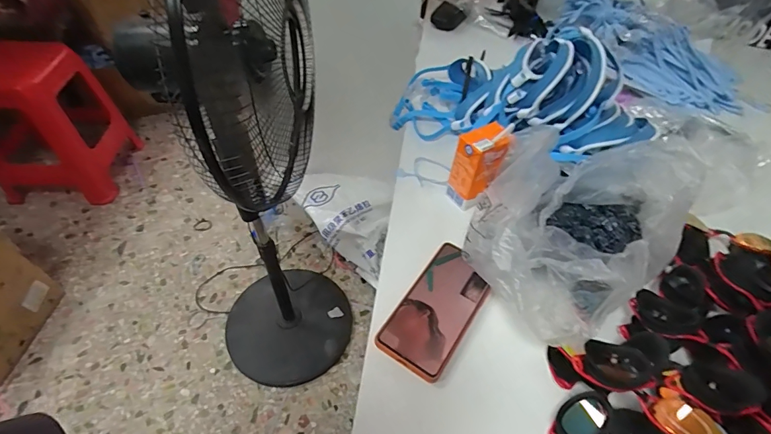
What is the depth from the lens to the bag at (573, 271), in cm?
46.1
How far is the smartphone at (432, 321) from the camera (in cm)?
45.8
